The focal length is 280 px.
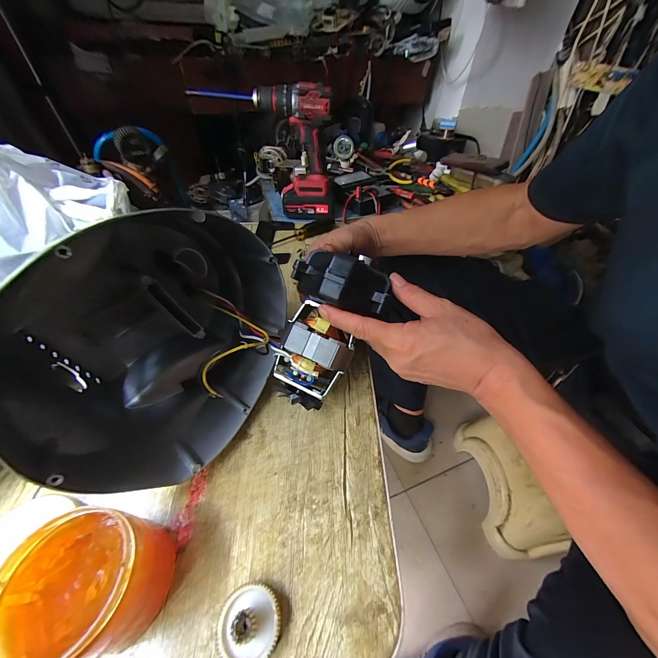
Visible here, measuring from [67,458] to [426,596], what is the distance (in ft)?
2.195

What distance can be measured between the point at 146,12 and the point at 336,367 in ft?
4.548

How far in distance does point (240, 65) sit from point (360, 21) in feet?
1.468

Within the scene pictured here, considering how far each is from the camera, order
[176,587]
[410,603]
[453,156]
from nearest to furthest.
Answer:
[176,587] → [410,603] → [453,156]

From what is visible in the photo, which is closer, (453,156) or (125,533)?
(125,533)

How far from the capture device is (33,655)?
0.570ft

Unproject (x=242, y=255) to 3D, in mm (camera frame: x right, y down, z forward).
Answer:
(-102, -88, 330)

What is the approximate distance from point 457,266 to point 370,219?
0.552 ft

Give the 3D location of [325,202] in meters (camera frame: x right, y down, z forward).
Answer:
(-0.009, -0.299, 0.661)

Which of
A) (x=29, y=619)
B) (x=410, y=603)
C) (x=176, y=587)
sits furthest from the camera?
(x=410, y=603)

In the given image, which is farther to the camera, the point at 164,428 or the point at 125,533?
the point at 164,428

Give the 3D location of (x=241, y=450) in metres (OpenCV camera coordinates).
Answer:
(-0.094, 0.130, 0.302)

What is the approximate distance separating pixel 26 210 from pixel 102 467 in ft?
1.354

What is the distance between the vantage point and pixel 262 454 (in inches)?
11.73

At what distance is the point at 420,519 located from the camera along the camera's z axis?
650mm

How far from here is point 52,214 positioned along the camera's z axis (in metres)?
0.414

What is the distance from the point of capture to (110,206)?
1.345 ft

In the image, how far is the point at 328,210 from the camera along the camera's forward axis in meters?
0.675

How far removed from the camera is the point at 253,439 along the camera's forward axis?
0.309 metres

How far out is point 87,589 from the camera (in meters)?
0.200

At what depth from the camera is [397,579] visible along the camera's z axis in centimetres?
23.1

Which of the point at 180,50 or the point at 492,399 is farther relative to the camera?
the point at 180,50

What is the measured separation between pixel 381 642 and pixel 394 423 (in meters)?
0.494
